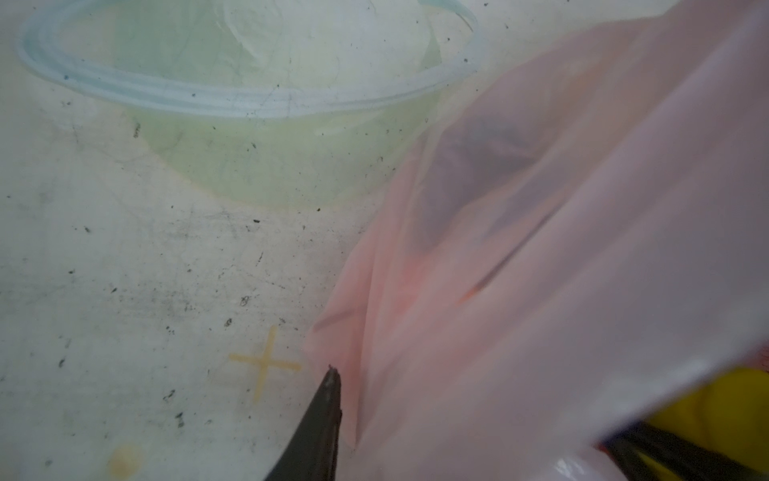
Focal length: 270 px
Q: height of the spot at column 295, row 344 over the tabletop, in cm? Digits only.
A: 0.0
